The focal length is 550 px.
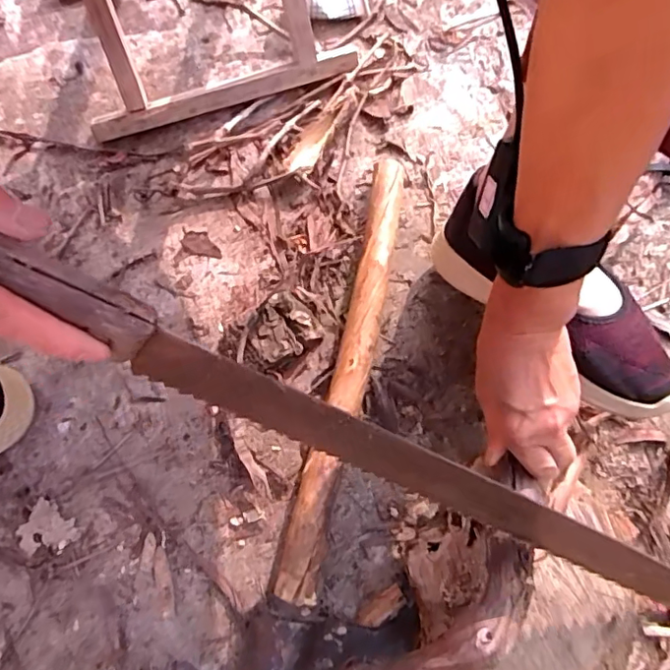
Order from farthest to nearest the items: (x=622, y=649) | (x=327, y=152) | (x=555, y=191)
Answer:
(x=327, y=152), (x=622, y=649), (x=555, y=191)

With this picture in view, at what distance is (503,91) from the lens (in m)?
0.613

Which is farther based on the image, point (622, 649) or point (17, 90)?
point (17, 90)

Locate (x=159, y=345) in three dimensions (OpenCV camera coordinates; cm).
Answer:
(-7.5, 0.5, 23.9)

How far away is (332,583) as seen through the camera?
459mm

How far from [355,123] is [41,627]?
1.830 ft

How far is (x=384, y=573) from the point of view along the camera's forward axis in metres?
0.461

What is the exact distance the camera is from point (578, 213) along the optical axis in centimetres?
27.6

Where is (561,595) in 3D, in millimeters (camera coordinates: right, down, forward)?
(164, 189, 386)

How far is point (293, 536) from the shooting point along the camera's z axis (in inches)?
17.27

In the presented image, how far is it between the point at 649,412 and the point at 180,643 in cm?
41.5

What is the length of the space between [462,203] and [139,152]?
1.133 feet

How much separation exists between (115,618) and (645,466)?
47.9 centimetres

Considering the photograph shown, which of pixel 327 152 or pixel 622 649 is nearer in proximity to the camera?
pixel 622 649

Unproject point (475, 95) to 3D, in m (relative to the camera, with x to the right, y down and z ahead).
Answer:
(0.153, -0.257, 0.614)

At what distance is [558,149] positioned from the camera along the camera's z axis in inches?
10.26

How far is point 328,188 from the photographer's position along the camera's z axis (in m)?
0.573

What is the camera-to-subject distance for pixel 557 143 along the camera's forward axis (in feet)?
0.851

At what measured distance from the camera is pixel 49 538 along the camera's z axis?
467 mm

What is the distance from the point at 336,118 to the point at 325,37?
4.34 inches

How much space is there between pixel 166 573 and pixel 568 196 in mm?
420

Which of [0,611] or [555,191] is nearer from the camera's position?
[555,191]

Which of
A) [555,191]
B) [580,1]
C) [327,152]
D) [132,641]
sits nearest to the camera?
[580,1]
